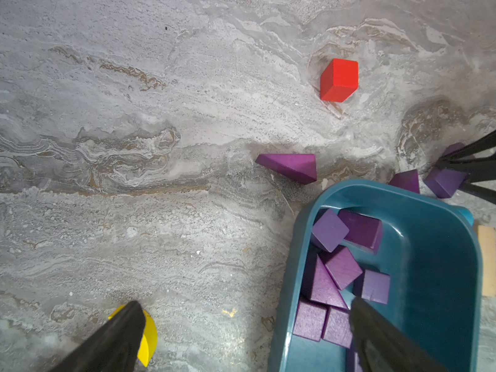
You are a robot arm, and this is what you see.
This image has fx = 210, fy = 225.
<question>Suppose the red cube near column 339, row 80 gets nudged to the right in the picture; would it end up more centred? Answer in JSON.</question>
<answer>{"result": "no"}</answer>
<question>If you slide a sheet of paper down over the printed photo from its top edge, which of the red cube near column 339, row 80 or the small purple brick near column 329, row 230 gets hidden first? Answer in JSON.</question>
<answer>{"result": "the red cube"}</answer>
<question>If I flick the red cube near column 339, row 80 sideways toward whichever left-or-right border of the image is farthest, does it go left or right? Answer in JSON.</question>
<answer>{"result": "left"}</answer>
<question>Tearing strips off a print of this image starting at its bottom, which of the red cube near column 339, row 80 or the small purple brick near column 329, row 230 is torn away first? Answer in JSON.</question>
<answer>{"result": "the small purple brick"}</answer>
